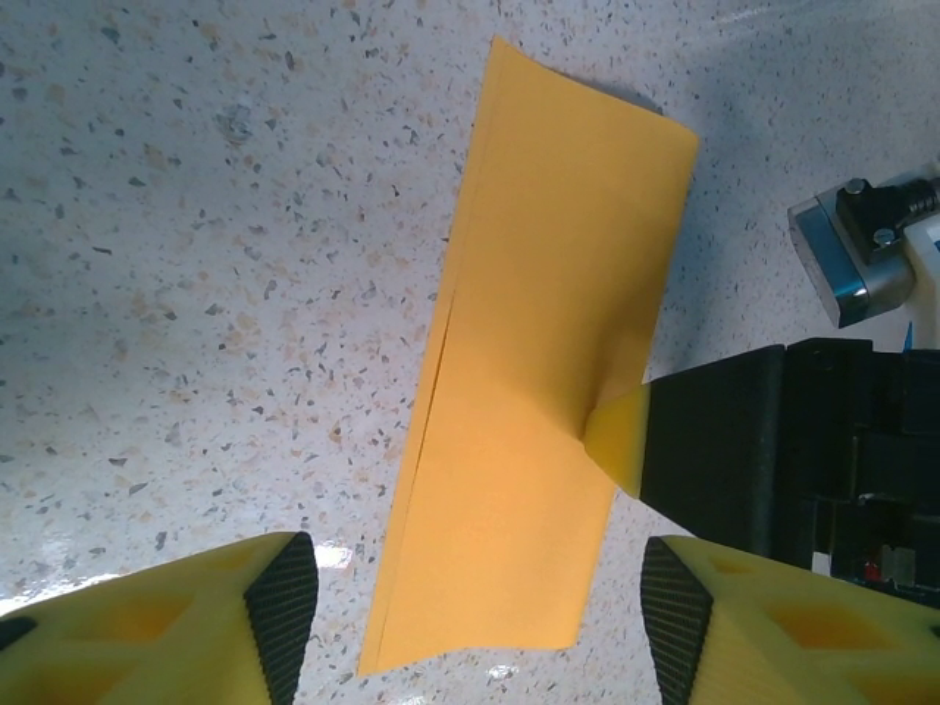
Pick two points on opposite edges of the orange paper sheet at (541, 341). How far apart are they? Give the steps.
Real span ~ 20.3 cm
Opposite edges: (476, 645), (595, 91)
Apparent span = sqrt((595 - 476)**2 + (645 - 91)**2) = 567 px
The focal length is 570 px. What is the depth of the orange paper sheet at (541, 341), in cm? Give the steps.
Distance = focal length * real span / apparent span = 570 * 20.3 / 567 = 20.4 cm
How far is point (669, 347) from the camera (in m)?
0.261
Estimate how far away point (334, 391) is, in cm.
15.1
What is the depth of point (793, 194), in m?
0.321
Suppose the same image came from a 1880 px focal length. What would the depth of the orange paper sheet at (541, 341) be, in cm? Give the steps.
Distance = focal length * real span / apparent span = 1880 * 20.3 / 567 = 67.3 cm
